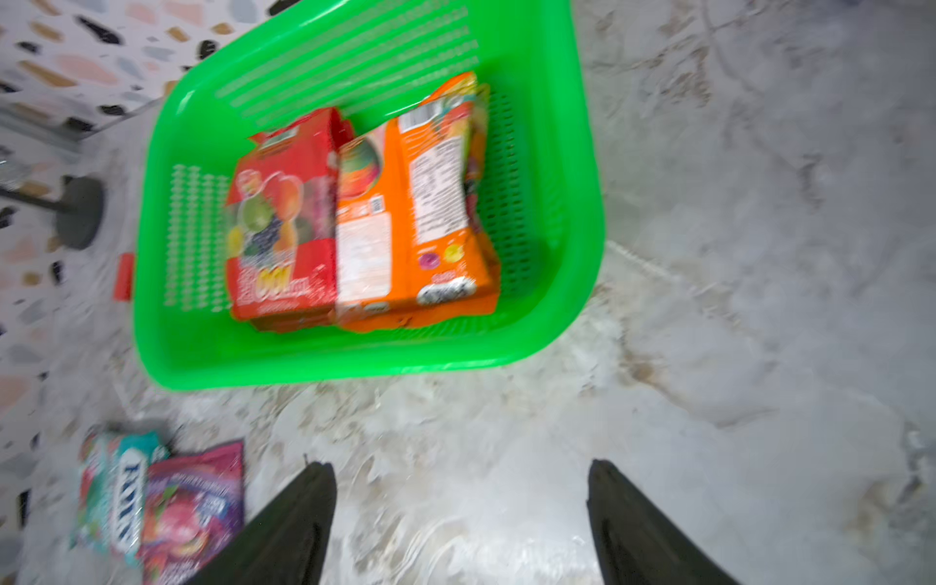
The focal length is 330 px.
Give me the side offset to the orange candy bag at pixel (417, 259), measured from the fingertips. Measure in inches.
1.3 inches to the left
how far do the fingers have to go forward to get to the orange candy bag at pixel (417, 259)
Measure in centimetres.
About 16.0 centimetres
